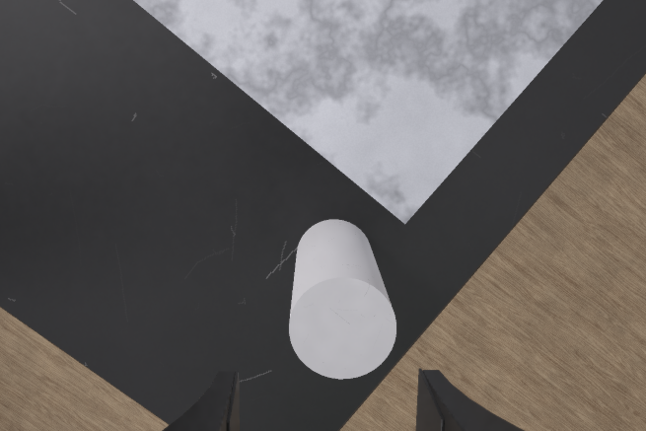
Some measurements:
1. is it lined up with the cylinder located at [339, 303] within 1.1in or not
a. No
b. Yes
b
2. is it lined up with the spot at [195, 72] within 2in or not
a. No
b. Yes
a
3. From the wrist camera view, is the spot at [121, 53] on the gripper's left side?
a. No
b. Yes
b
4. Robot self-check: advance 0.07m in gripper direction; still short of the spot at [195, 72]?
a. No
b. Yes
b
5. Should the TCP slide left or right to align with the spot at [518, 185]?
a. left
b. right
b
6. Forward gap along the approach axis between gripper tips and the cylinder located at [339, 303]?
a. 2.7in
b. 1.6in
a
